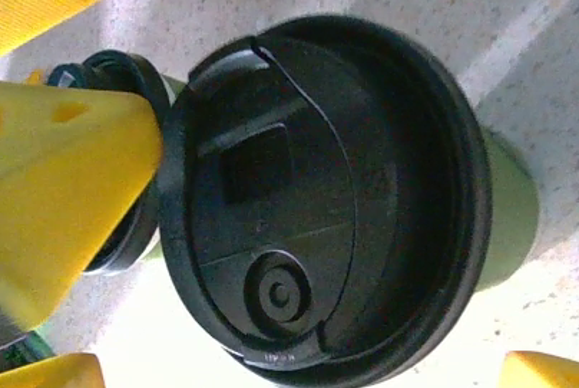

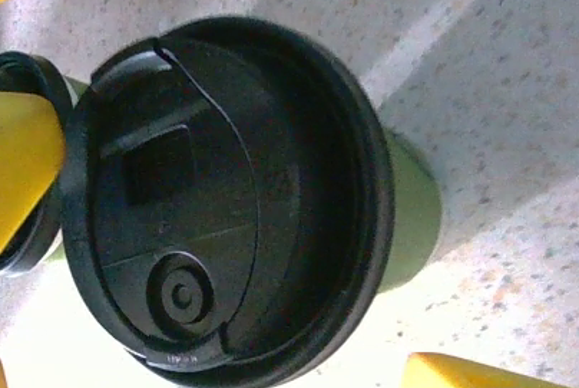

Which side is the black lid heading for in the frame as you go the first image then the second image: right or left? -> left
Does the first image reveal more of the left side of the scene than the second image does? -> yes
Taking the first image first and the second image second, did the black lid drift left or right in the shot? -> left
